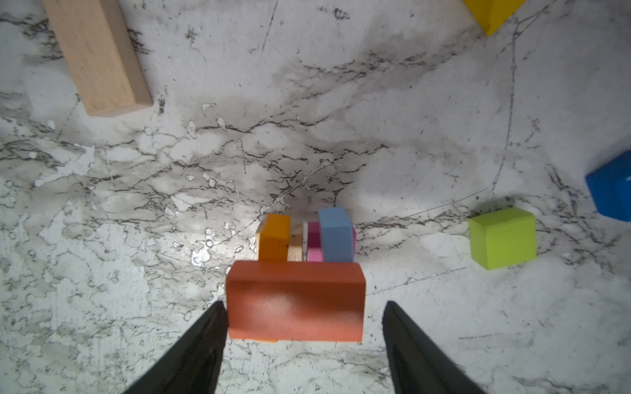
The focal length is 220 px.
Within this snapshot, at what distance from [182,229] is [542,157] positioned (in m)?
0.239

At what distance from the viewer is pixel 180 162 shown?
0.461 ft

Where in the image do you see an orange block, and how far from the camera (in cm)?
(274,238), 10.5 cm

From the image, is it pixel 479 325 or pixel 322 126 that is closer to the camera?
pixel 322 126

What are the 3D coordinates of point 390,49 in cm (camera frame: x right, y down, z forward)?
(4.8, -7.6, 12.7)

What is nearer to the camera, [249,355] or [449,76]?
[449,76]

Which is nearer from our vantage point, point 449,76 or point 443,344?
point 449,76

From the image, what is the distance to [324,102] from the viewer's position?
5.23 inches

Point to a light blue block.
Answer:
(336,235)

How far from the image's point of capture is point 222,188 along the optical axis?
0.144m

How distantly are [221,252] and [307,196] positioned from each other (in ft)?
0.232

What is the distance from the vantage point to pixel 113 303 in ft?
0.532

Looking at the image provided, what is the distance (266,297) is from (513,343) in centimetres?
20.5

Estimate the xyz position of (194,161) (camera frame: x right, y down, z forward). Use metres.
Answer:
(-0.071, -0.017, 0.140)

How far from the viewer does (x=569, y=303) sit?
0.163 meters

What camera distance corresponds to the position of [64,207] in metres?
0.147

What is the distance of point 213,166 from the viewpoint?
0.462 feet

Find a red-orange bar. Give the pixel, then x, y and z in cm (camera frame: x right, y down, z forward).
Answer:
(295, 300), at (-0.5, 4.4, 9.3)

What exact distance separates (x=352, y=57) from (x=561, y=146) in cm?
14.2

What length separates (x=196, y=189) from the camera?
0.144 metres

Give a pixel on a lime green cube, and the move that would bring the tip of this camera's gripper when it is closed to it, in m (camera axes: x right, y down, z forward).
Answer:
[502, 238], offset (0.121, -0.022, 0.041)
